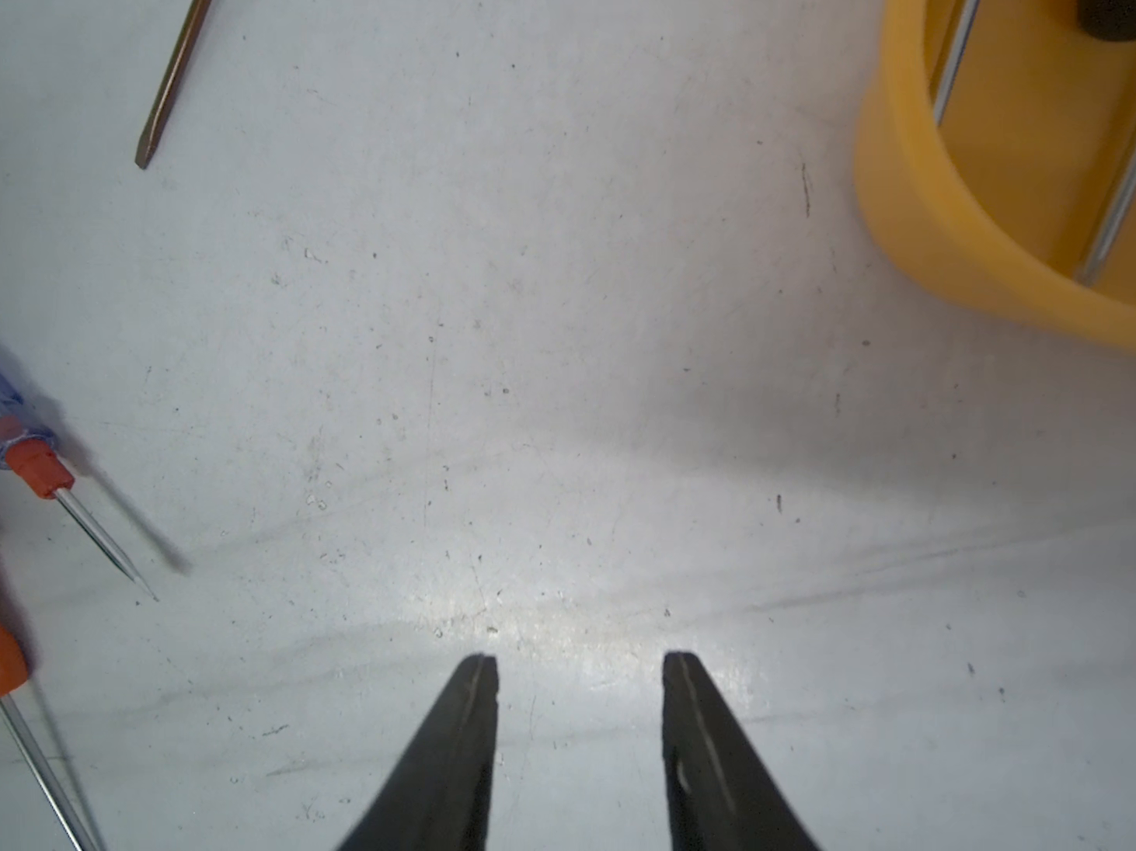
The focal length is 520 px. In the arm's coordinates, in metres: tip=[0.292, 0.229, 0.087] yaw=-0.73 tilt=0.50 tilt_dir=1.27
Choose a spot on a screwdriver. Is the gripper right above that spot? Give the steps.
Screwdriver: at (5, 425)
Where the gripper would land: (634, 555)
Gap right in the picture ~ -0.257 m
Gap up in the picture ~ 0.032 m
Picture right, in the arm's axes = (cos(yaw), sin(yaw)) = (cos(-0.73), sin(-0.73)) = (0.745, -0.667)
Picture up, in the arm's axes = (-sin(yaw), cos(yaw)) = (0.667, 0.745)
Move = gap right * picture right + gap up * picture up = -0.257 * (0.745, -0.667) + 0.032 * (0.667, 0.745) = (-0.170, 0.195) m
Goal = tip + move = (0.292, 0.229) + (-0.170, 0.195) = (0.122, 0.424) m
Length of the move = sqrt((-0.170)**2 + 0.195**2) = 0.259 m
Lined up (within 0.02 m)? 0.259 >= 0.02, so no
